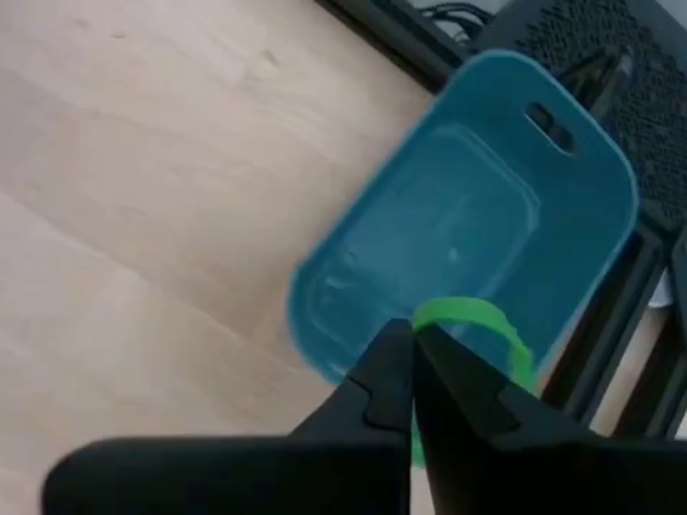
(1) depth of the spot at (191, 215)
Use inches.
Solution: 8.5 inches
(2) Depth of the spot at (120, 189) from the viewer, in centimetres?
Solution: 21.1 centimetres
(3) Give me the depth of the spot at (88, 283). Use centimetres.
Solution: 20.7 centimetres
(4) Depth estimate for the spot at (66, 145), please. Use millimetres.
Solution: 207 millimetres
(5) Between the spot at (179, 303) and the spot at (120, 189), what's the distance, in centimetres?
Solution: 5.7 centimetres
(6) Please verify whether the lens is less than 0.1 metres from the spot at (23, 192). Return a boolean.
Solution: false
